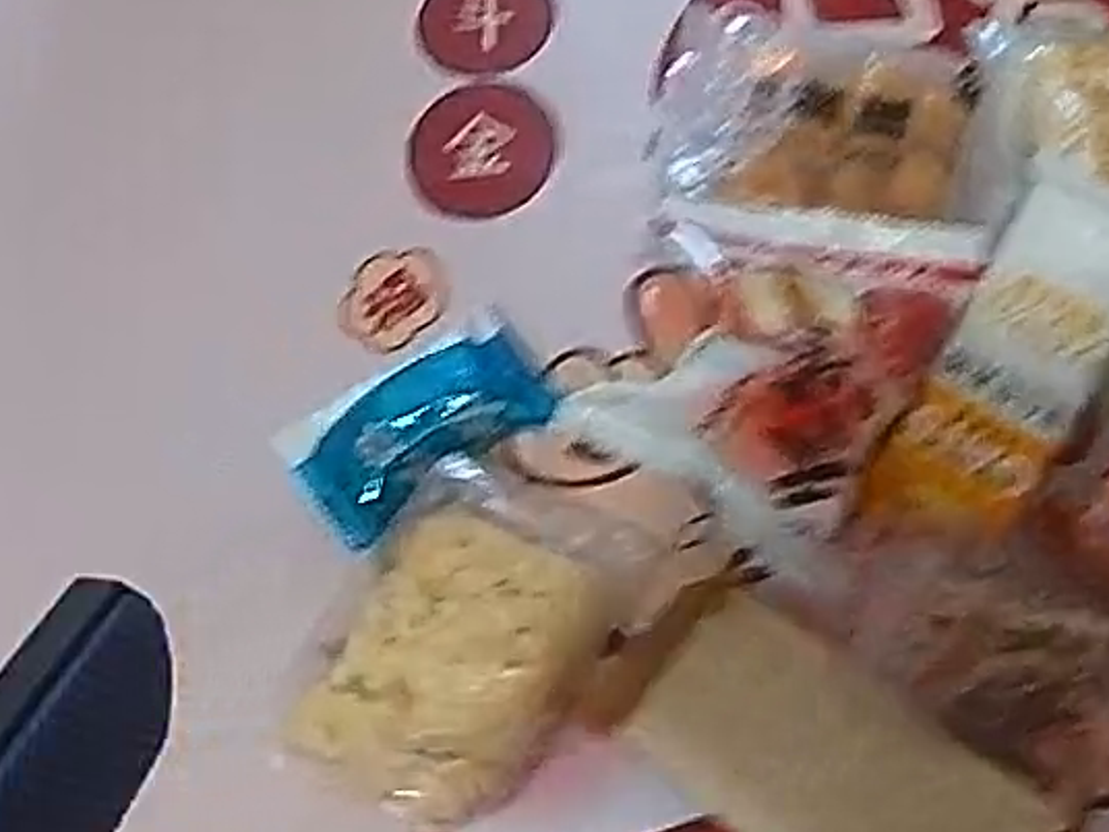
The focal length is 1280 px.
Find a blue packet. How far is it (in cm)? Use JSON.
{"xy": [460, 390], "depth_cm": 36.8}
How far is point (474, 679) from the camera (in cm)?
30.5
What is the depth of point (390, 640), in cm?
31.4
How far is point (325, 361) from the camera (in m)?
0.400
